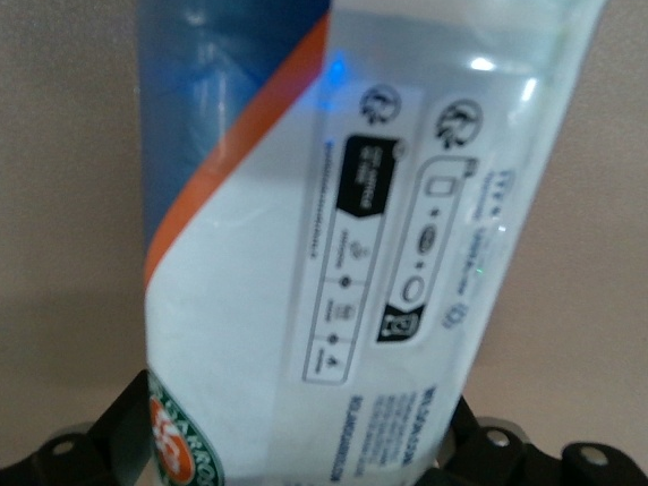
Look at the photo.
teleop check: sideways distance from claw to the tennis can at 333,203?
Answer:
right 1.1 centimetres
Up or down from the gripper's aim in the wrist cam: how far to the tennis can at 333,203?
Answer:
up 7.2 centimetres
